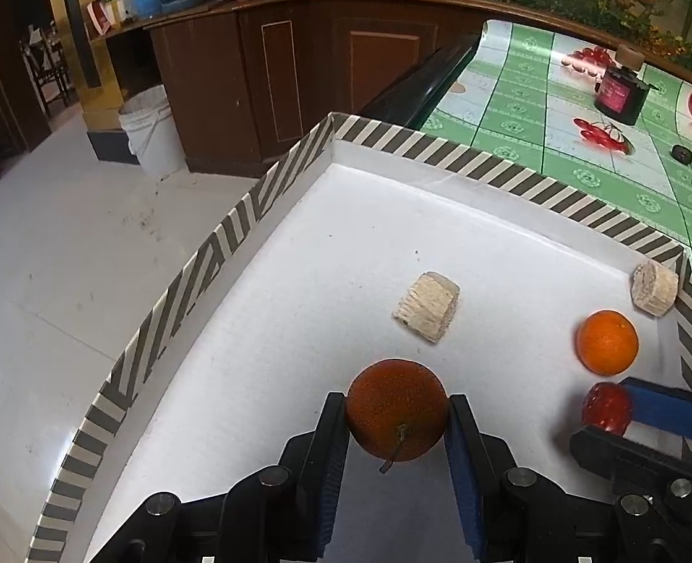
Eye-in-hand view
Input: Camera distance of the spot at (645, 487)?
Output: About 3.0 inches.
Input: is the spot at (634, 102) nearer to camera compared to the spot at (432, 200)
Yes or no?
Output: No.
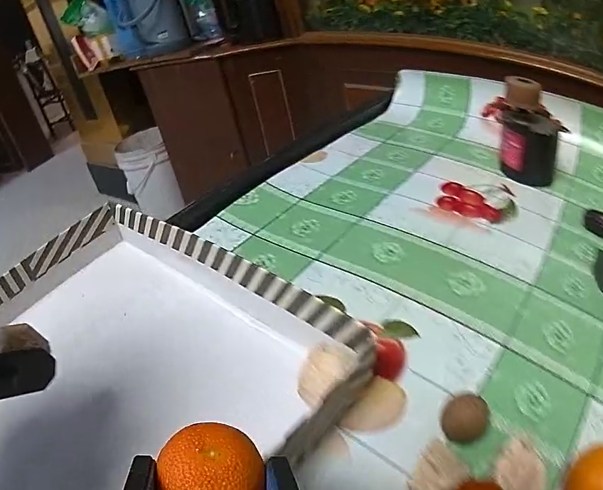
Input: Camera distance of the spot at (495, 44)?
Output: About 38.7 inches.
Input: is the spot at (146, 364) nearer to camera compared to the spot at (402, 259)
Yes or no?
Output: Yes.
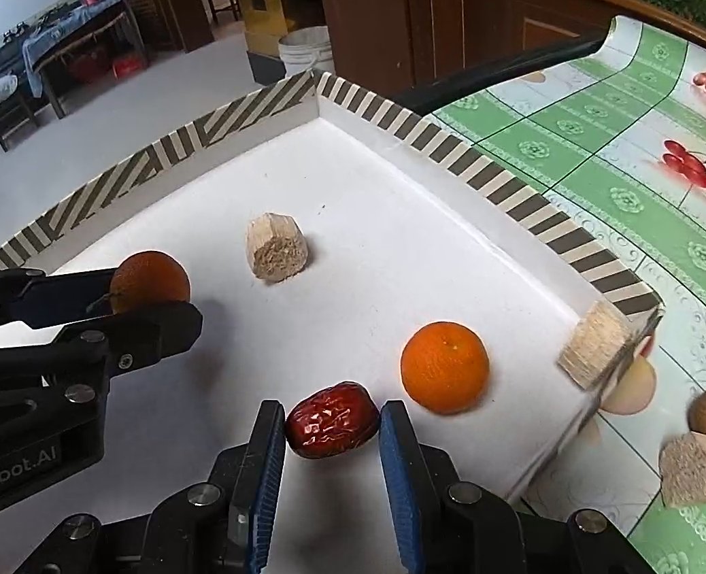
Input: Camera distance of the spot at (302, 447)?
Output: About 4.4 inches.
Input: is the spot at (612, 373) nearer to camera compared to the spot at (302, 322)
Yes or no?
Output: Yes.
